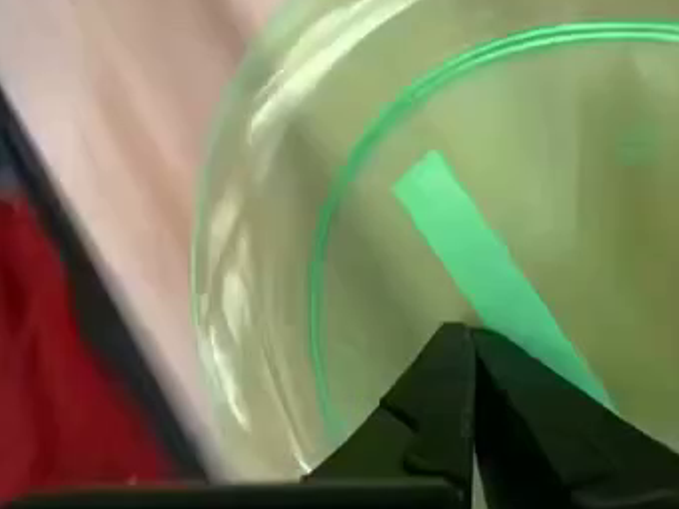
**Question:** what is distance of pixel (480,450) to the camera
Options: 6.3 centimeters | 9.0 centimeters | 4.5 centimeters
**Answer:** 9.0 centimeters

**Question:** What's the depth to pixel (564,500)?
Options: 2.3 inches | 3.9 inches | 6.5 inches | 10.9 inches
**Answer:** 2.3 inches

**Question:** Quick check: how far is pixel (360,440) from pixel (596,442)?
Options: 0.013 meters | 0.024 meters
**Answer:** 0.024 meters

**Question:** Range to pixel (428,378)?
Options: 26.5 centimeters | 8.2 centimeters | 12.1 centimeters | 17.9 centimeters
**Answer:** 8.2 centimeters

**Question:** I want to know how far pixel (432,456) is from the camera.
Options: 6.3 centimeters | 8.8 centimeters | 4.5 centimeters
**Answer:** 6.3 centimeters

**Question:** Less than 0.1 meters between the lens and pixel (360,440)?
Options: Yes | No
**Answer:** Yes

